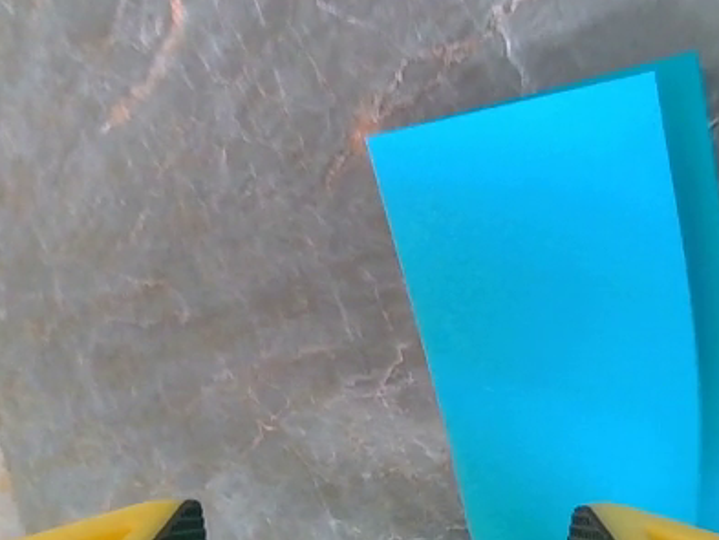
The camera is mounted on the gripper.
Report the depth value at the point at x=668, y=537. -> 3.1 inches
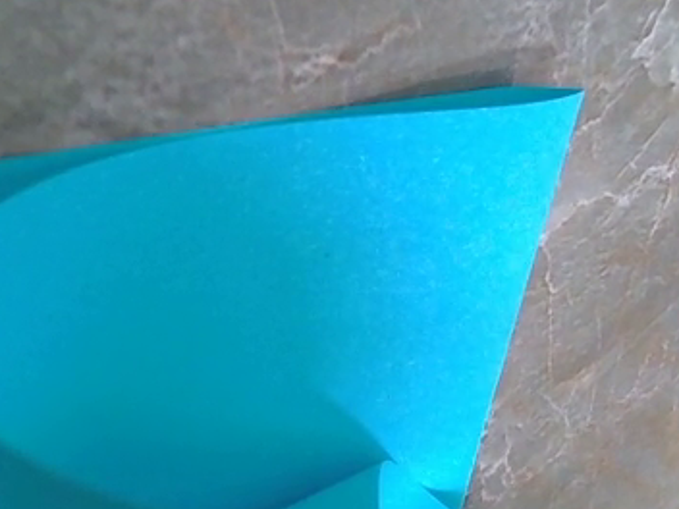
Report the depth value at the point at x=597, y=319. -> 4.6 inches
